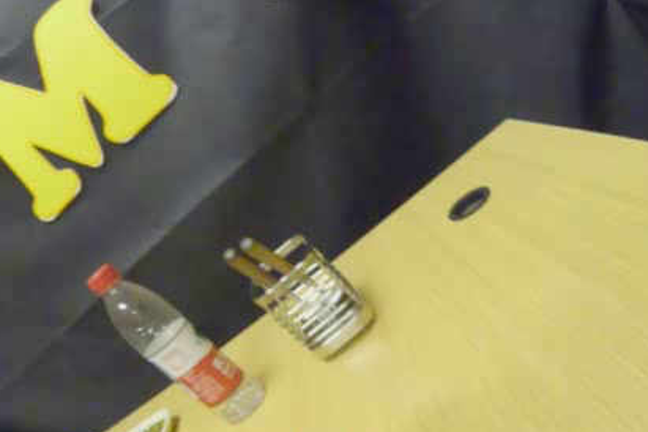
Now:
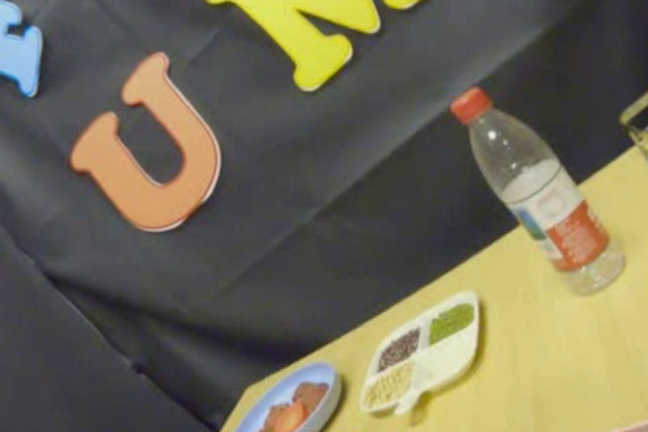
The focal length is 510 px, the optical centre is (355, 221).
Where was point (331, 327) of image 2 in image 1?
[92, 426]
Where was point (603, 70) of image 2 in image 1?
[304, 193]
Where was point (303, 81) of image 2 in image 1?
[41, 212]
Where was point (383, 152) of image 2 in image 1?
hidden
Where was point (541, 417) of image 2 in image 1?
out of view
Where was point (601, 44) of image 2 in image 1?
[301, 166]
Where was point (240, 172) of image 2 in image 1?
out of view
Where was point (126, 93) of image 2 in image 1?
out of view
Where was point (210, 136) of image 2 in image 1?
out of view
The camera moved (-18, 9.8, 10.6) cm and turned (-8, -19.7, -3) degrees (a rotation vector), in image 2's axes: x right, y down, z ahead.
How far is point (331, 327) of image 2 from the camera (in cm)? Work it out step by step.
Match in image 1: (92, 426)
Lens distortion: too large to triangulate
Depth by eye ~ 93.3 cm
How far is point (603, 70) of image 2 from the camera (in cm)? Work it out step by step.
Match in image 1: (304, 193)
Lens distortion: too large to triangulate
Depth by eye ~ 68.9 cm
